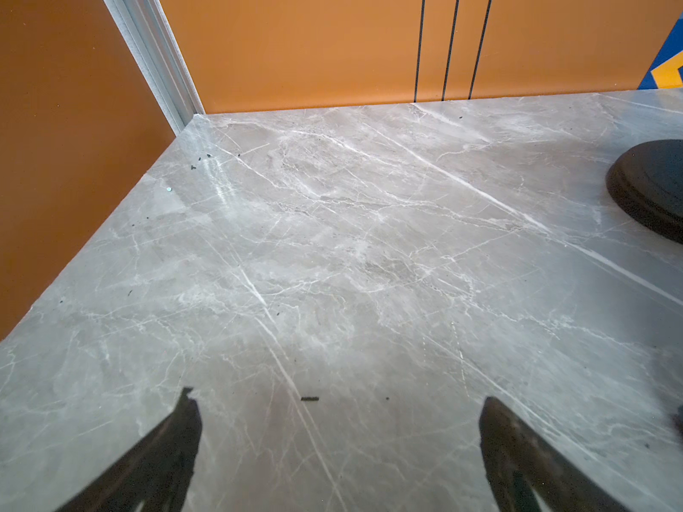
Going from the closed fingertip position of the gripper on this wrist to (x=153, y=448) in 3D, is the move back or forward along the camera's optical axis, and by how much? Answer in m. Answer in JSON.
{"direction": "back", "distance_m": 0.025}

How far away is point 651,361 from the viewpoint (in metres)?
0.151

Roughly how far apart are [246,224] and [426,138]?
0.206 metres

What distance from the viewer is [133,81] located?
0.355m

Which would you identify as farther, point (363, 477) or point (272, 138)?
point (272, 138)

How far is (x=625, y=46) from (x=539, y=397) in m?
0.418

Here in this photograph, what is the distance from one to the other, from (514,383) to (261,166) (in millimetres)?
280

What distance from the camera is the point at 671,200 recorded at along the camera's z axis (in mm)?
201

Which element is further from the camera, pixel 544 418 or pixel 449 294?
pixel 449 294

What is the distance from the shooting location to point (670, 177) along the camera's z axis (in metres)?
0.215

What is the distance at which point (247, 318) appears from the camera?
191mm

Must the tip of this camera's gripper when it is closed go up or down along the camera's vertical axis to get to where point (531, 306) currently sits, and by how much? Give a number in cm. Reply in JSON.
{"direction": "up", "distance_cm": 2.0}

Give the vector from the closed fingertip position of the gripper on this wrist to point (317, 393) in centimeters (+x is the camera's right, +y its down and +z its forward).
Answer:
(-1.4, 2.2, 6.2)

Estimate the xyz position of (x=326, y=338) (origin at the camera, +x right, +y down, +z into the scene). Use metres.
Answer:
(-0.009, 0.047, 0.178)

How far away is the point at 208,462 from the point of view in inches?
5.66

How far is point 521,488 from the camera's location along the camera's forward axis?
0.082 m

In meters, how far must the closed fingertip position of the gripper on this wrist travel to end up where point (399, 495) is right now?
0.065

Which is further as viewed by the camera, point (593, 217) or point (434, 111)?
point (434, 111)

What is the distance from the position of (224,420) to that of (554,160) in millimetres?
328

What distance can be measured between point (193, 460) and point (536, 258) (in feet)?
0.721

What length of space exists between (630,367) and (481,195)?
0.144m

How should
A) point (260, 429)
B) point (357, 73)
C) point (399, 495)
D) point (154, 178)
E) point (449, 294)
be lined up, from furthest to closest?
point (357, 73), point (154, 178), point (449, 294), point (260, 429), point (399, 495)

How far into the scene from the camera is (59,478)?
146mm

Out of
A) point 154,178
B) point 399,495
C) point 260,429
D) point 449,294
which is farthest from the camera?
point 154,178

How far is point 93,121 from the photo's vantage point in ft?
1.000

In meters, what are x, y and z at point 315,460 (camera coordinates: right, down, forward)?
(-0.013, 0.092, 0.140)

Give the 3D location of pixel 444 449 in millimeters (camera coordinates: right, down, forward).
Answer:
(49, 86, 138)
